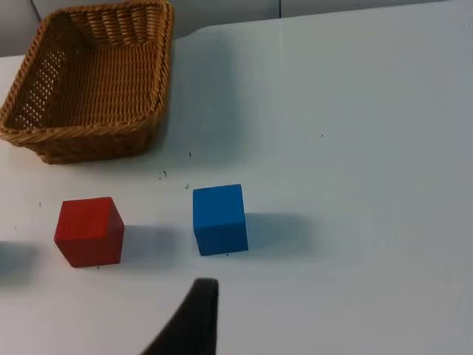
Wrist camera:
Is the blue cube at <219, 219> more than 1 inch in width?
Yes
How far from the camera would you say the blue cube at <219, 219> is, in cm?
About 43.4 centimetres
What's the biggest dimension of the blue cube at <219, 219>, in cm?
About 7.0 centimetres
